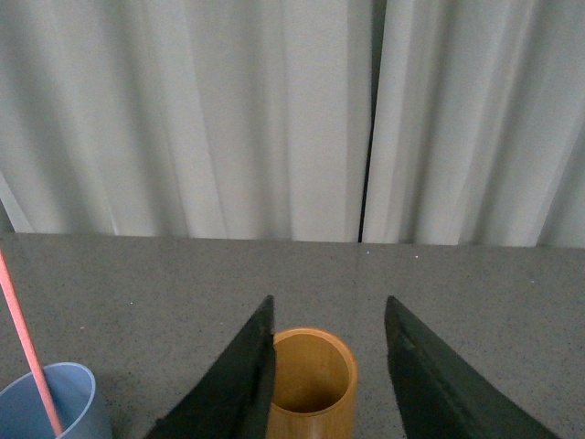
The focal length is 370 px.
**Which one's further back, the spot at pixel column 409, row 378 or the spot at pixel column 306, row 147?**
The spot at pixel column 306, row 147

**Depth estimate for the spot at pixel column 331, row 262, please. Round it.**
61 centimetres

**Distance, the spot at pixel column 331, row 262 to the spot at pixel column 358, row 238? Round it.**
10 centimetres

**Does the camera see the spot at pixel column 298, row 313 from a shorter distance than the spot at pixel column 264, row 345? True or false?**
False

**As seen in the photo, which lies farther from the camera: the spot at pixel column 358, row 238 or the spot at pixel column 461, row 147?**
The spot at pixel column 358, row 238

